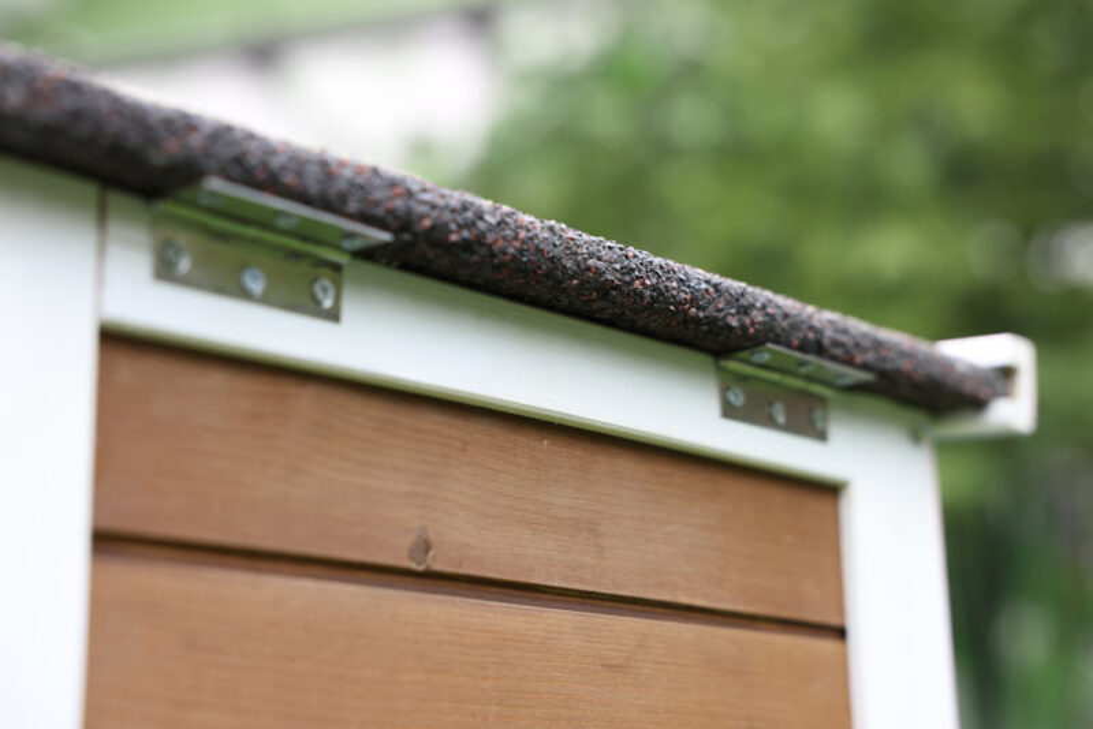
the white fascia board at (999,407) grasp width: 0.053 m
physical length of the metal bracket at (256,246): 0.076 m
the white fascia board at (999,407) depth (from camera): 0.894 m
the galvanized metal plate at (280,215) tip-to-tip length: 0.069 m
